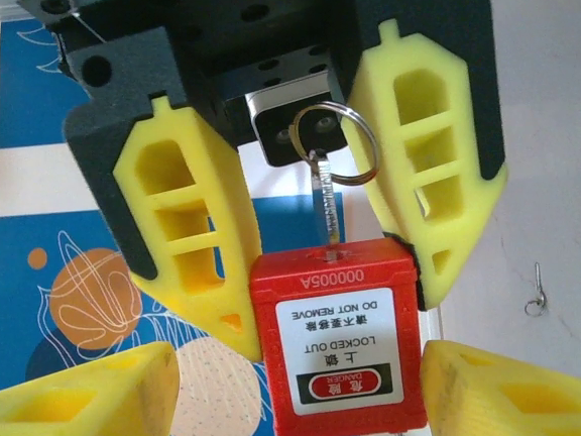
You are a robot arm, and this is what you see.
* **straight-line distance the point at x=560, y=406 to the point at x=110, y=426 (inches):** 3.0
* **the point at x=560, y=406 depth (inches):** 2.7
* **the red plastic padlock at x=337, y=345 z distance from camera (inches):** 3.7
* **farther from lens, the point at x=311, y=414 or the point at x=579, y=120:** point at x=579, y=120
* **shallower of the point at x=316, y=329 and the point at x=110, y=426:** point at x=110, y=426
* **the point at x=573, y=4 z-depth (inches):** 9.4
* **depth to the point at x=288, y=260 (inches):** 3.9
